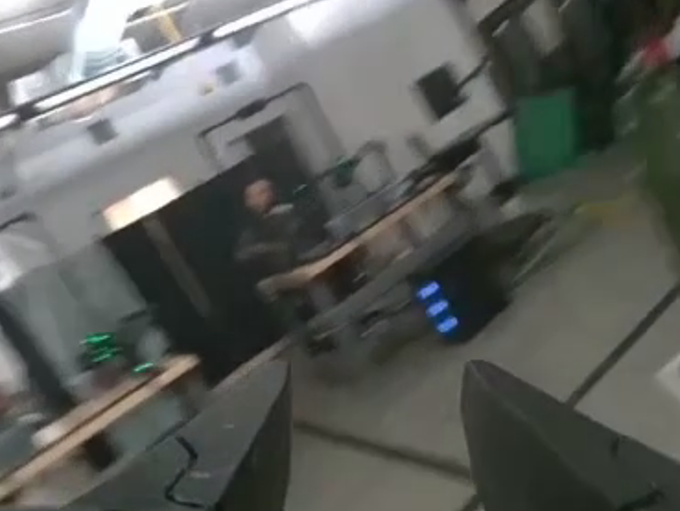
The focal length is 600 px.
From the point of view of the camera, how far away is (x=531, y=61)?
4919mm

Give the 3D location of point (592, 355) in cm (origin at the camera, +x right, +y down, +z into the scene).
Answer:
(110.5, 43.7, 261.4)

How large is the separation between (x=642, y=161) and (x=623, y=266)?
10.534 ft

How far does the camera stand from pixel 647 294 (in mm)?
2877

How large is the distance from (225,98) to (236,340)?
67.68 inches

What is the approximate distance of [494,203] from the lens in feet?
15.682

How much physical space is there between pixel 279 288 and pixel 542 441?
3.711 metres

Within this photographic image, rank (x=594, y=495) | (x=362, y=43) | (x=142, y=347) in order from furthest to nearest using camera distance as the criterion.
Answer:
1. (x=362, y=43)
2. (x=142, y=347)
3. (x=594, y=495)

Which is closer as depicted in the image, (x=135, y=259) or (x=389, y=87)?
(x=135, y=259)

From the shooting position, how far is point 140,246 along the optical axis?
404.5cm

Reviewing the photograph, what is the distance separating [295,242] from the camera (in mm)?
3821

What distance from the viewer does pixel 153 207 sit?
13.421ft

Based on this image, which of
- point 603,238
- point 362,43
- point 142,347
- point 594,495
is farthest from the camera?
point 362,43

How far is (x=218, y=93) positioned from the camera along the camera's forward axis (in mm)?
4283

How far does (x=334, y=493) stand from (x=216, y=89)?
9.511 feet

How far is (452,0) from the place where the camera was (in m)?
4.872

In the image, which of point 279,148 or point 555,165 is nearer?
point 279,148

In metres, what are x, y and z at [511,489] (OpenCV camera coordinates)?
(0.024, 0.033, 0.084)

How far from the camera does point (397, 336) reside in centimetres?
393.5

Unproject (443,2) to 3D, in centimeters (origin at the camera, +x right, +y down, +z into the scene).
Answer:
(81.4, -199.7, 484.1)

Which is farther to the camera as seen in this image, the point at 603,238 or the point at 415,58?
the point at 415,58

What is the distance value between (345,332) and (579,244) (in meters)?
1.699

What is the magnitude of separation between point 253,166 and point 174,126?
2.015 ft
